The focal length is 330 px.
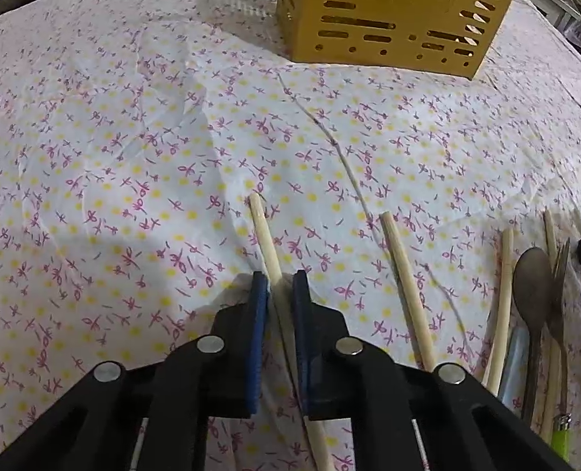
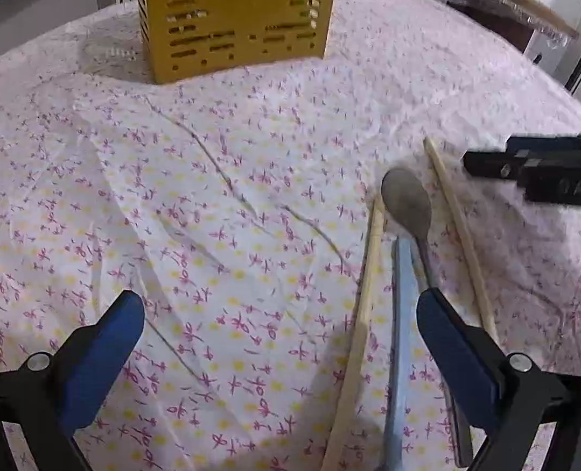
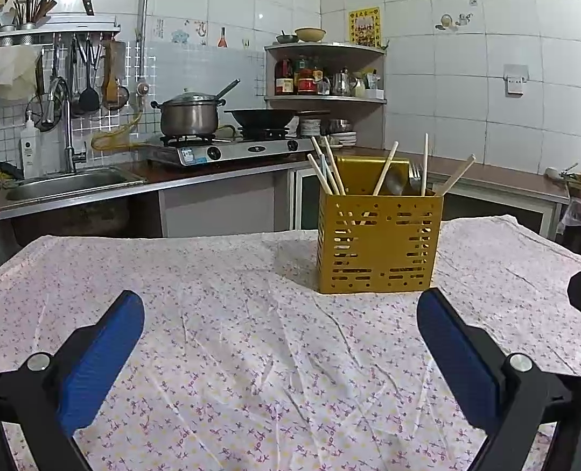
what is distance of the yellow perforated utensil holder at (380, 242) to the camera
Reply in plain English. 40 centimeters or so.
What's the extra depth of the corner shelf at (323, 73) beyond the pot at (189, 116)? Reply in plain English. Around 75 centimeters, I think.
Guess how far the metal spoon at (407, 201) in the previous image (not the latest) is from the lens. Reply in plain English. Depth: 18 centimeters.
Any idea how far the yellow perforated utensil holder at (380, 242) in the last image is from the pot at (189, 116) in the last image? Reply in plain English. Roughly 104 centimeters.
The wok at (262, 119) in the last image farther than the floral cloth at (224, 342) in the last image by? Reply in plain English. Depth difference is 114 centimeters.
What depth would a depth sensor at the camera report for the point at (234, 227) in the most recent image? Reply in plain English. Around 133 centimeters.
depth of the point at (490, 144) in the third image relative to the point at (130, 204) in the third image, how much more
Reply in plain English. That's about 44 centimeters.
